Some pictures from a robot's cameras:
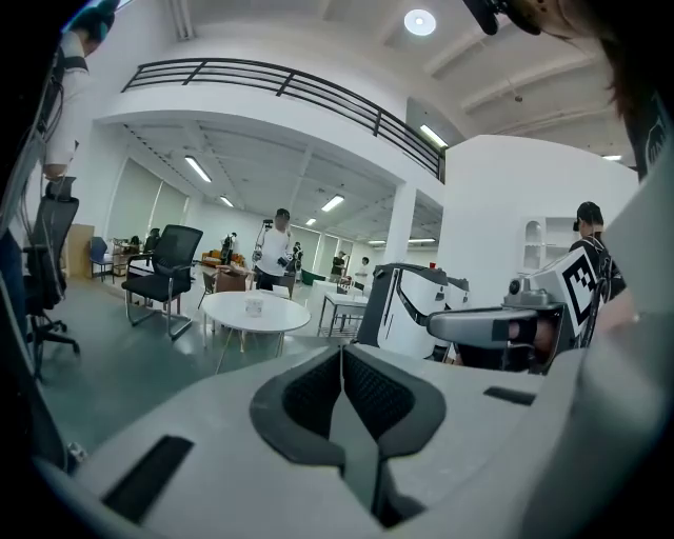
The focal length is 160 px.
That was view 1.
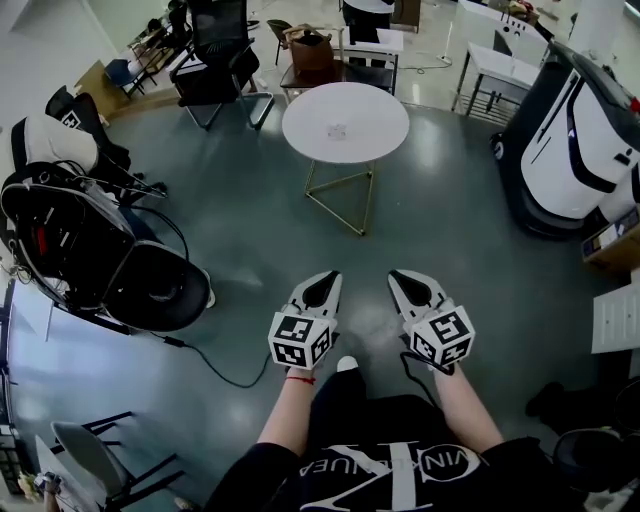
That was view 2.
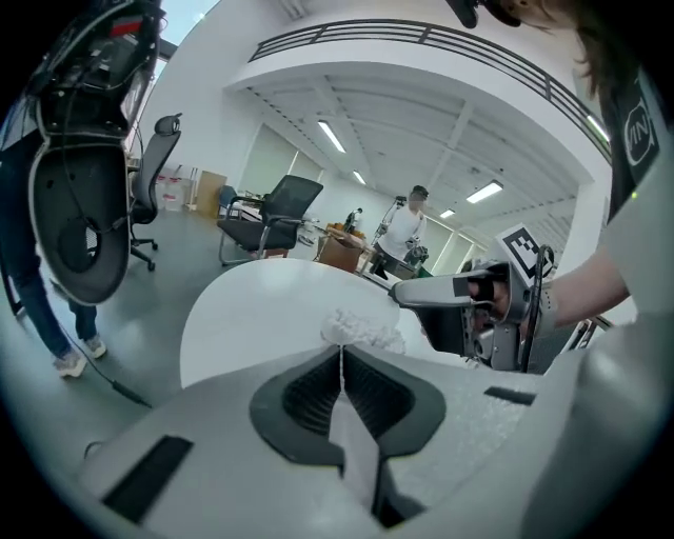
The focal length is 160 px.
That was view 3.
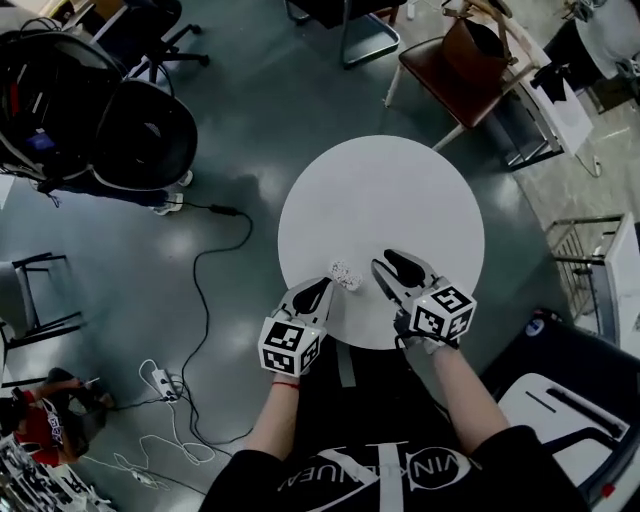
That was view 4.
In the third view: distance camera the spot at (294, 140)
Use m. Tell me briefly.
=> Approximately 3.79 meters.
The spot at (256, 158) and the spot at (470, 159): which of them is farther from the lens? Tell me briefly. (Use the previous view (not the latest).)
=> The spot at (256, 158), by depth.
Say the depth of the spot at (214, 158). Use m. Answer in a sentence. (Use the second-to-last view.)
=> It's about 2.40 meters away.
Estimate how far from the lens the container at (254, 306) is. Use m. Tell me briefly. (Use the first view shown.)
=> About 0.56 meters from the camera.
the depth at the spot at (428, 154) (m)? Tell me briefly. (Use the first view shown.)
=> About 2.52 meters.
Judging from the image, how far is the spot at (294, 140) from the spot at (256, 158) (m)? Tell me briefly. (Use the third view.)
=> Looks like 1.32 meters.
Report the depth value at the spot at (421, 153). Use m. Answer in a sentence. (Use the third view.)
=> I'd say 2.49 meters.
